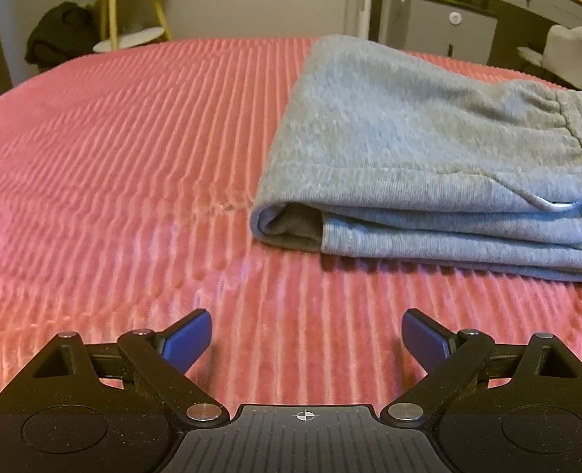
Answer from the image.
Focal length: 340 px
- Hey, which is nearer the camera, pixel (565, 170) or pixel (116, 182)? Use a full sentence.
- Between pixel (116, 182) and pixel (565, 170), the nearer to the camera turns out to be pixel (565, 170).
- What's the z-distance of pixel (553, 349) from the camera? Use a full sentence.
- The camera depth at pixel (553, 349) is 0.070 m.
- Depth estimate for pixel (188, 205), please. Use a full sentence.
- In this image, the depth of pixel (188, 205) is roughly 0.207 m.
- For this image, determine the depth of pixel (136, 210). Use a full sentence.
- The camera is separated from pixel (136, 210) by 0.205 m.
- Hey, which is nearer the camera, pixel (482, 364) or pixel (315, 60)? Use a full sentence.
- Measured from the camera, the closer of pixel (482, 364) and pixel (315, 60) is pixel (482, 364).
